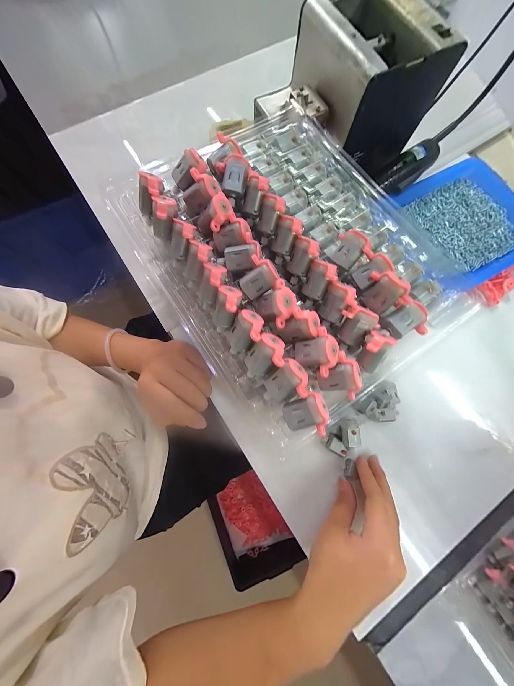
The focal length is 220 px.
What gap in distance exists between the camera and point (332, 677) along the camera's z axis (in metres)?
1.03

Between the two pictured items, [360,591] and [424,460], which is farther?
[424,460]

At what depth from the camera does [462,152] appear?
38.7 centimetres

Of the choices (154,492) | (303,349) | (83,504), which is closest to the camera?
(303,349)

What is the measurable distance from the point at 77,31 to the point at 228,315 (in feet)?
2.60

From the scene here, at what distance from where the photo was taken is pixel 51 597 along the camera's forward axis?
0.17 m

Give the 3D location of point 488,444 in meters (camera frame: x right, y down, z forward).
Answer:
(0.287, 0.126, 0.269)

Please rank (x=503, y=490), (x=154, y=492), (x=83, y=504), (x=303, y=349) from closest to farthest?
(x=303, y=349)
(x=83, y=504)
(x=503, y=490)
(x=154, y=492)

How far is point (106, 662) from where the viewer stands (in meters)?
0.18

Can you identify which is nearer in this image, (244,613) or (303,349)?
(303,349)

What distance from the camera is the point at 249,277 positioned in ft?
0.52

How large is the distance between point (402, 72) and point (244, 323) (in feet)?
0.99

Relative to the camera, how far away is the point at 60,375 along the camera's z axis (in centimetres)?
23.0

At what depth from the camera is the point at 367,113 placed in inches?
9.34

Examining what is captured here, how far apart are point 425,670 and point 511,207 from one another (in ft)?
1.98

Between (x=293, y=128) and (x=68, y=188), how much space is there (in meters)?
0.77

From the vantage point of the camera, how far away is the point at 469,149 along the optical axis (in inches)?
15.38

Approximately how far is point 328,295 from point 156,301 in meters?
0.24

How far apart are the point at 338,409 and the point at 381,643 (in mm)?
288

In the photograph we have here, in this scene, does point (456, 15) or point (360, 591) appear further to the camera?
point (456, 15)

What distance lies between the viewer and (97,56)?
466 mm

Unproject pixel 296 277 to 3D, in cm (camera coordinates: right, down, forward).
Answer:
(3.2, -5.4, 17.9)

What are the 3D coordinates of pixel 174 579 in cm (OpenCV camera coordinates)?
(-19.4, 55.9, 51.1)
